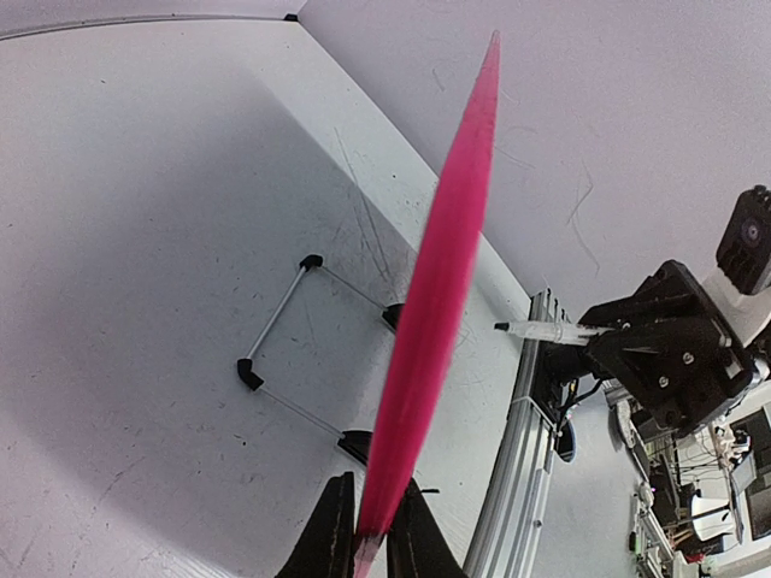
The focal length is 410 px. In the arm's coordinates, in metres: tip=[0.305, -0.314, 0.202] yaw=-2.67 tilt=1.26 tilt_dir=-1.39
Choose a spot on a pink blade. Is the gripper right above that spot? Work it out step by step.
Pink blade: at (429, 322)
Going straight down, the gripper lands at: (172, 517)
Offset right in the image ~ -0.042 m (as if seen from straight overhead; perspective puts the point's pixel right of the landing spot)
Offset up in the image ~ 0.003 m
Image right, in the arm's axes = (cos(yaw), sin(yaw)) = (cos(-2.67), sin(-2.67)) = (-0.891, -0.454)
Image up, in the arm's axes = (-sin(yaw), cos(yaw)) = (0.454, -0.891)
Move = offset right * image right + offset up * image up = -0.042 * (-0.891, -0.454) + 0.003 * (0.454, -0.891) = (0.039, 0.016) m
New position = tip + move = (0.305, -0.314) + (0.039, 0.016) = (0.344, -0.298) m
Length of the move = sqrt(0.039**2 + 0.016**2) = 0.042 m
Lined up (within 0.02 m)? 0.042 >= 0.02, so no
